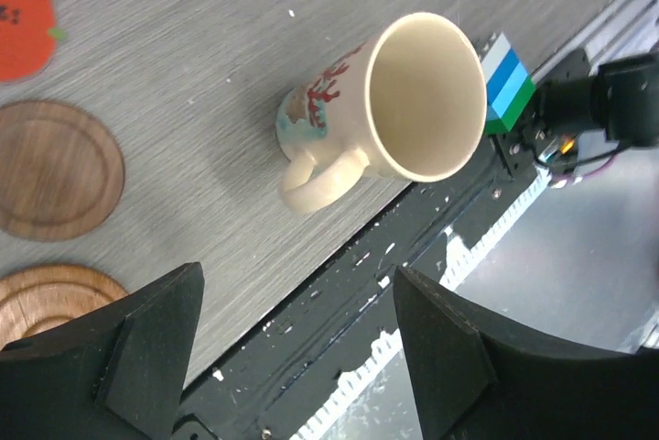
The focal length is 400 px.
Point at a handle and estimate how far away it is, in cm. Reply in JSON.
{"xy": [307, 194], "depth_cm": 21.6}
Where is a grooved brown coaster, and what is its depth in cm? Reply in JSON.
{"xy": [40, 160], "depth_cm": 25.0}
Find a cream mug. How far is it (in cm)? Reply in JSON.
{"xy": [370, 137], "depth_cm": 20.7}
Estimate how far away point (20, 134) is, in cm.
24.3
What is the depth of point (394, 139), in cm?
28.6
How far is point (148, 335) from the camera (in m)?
0.097
